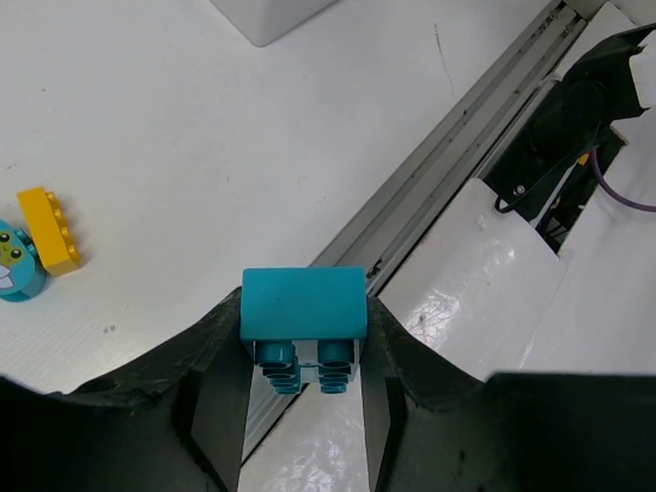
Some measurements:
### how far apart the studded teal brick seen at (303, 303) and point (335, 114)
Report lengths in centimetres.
40.2 cm.

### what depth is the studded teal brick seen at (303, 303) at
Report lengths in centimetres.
12.0 cm.

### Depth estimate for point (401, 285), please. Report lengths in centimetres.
45.2 cm.

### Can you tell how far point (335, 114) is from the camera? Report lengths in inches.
19.3 in.

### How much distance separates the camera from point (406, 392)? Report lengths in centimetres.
7.2 cm.

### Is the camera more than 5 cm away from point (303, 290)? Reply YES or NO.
YES.

